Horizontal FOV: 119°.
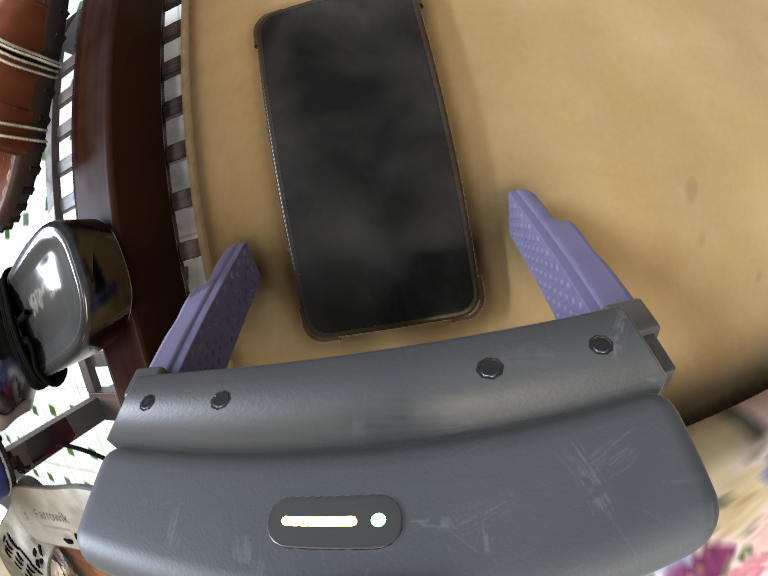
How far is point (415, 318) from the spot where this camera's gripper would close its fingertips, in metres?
0.038

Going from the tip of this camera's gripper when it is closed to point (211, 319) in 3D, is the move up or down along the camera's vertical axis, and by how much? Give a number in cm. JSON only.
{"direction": "down", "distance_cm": 3.2}

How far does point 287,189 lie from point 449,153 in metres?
0.069

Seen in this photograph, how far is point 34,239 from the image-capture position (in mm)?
104

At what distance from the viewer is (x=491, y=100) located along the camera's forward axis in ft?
0.478

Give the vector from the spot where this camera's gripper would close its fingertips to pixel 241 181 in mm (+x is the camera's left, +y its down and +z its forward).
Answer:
(64, -29, 11)

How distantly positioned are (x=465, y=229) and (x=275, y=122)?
0.305ft

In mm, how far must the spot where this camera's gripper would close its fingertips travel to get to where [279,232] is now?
47

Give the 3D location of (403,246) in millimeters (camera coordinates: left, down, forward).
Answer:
(-8, -17, 149)

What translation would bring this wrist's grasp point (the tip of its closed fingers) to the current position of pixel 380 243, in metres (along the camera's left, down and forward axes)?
(-0.002, 0.004, -0.002)

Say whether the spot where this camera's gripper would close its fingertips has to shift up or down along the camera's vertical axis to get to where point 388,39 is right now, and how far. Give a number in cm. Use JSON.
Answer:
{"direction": "up", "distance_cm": 8.5}

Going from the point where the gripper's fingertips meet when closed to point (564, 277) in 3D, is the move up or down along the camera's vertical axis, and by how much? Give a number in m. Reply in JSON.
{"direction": "down", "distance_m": 0.019}

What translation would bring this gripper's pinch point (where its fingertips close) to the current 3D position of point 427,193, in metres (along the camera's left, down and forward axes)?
(-0.021, -0.016, -0.007)

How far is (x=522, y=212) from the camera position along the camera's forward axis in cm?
12.5

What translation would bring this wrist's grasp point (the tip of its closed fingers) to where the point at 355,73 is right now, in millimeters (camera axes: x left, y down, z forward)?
(9, -69, -13)

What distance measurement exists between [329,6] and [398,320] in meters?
0.146

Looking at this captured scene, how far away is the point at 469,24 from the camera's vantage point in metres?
0.140

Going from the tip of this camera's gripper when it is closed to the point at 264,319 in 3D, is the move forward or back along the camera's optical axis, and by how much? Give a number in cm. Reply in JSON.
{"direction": "forward", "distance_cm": 2.0}

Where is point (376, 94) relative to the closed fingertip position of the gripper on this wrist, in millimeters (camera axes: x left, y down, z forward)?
(0, -58, -12)

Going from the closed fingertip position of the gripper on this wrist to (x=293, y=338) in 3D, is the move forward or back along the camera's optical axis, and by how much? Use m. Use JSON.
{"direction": "forward", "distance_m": 0.020}
